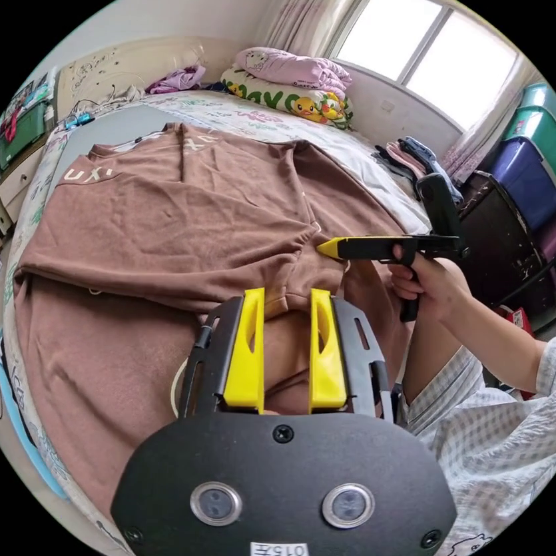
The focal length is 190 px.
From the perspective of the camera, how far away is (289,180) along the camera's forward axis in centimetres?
32.6

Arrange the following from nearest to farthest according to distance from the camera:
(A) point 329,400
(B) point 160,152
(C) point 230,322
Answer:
(A) point 329,400, (C) point 230,322, (B) point 160,152

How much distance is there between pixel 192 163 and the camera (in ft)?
1.008

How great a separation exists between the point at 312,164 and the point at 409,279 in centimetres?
34.8

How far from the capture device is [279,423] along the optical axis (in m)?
0.046

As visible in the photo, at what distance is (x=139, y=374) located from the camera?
0.418 feet

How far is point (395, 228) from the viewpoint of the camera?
0.353 m

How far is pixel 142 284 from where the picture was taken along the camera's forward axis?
0.153 m

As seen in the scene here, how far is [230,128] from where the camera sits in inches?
20.09

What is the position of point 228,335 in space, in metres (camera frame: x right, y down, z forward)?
(-0.024, 0.027, 0.085)

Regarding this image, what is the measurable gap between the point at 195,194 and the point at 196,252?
10.0cm

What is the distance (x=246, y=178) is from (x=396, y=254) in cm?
28.5

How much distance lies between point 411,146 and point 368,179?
2.083 ft

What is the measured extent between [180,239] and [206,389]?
0.616 feet

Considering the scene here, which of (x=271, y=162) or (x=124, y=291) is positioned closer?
(x=124, y=291)

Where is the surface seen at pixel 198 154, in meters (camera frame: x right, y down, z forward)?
(-0.169, -0.262, 0.328)

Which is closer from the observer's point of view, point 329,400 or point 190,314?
point 329,400

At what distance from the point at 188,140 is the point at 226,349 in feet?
1.606

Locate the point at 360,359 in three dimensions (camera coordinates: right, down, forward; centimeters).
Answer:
(3.6, 3.5, 7.1)

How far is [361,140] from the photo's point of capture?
1117 millimetres

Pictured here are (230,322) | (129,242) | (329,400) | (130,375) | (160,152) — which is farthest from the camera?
(160,152)

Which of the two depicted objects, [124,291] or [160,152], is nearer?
[124,291]

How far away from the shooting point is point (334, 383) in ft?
0.207
